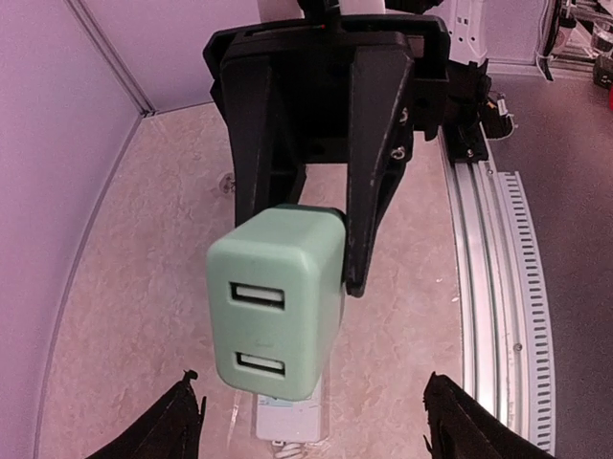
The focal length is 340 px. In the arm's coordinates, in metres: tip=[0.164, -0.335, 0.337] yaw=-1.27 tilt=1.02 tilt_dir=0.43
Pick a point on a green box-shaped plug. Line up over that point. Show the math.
Green box-shaped plug: at (275, 270)
Going straight down, the gripper lands at: (311, 397)
Offset right in the image ≈ 0.003 m
Offset up in the image ≈ 0.021 m
Image right, in the arm's axes = (cos(yaw), sin(yaw)) = (cos(-1.27), sin(-1.27)) = (0.296, -0.955)
Image up, in the arm's axes = (-sin(yaw), cos(yaw)) = (0.955, 0.296)
Move = offset right × image right + offset up × image up = 0.003 × (0.296, -0.955) + 0.021 × (0.955, 0.296) = (0.021, 0.003) m
Goal = tip + move = (0.164, -0.335) + (0.021, 0.003) = (0.185, -0.332) m
Length of the move = √(0.021² + 0.003²) = 0.021 m
Lined up to begin with (within 0.02 m)? 0.021 ≥ 0.02, so no
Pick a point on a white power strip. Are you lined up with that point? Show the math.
White power strip: at (283, 421)
Going straight down, the gripper lands at: (311, 397)
Offset right in the image ≈ -0.097 m
Offset up in the image ≈ -0.011 m
Image right, in the arm's axes = (cos(yaw), sin(yaw)) = (cos(-1.27), sin(-1.27)) = (0.296, -0.955)
Image up, in the arm's axes = (-sin(yaw), cos(yaw)) = (0.955, 0.296)
Move = offset right × image right + offset up × image up = -0.097 × (0.296, -0.955) + (-0.011) × (0.955, 0.296) = (-0.039, 0.089) m
Goal = tip + move = (0.164, -0.335) + (-0.039, 0.089) = (0.125, -0.246) m
Length of the move = √((-0.039)² + 0.089²) = 0.097 m
Lined up (within 0.02 m)? 0.097 ≥ 0.02, so no
